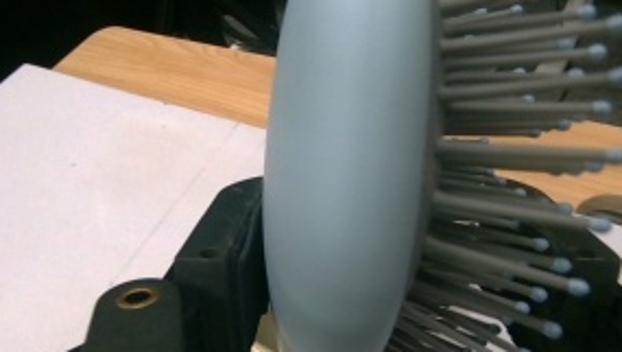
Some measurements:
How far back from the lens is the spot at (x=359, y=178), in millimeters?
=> 61 millimeters.
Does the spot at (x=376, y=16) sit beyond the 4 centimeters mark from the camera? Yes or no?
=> Yes.
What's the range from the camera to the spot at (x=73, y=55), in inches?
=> 21.2 inches.
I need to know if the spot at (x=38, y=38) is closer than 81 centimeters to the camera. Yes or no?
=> No.
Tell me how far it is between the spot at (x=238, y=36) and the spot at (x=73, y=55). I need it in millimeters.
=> 1032 millimeters.
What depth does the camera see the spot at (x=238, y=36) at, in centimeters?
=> 152.3 centimeters.
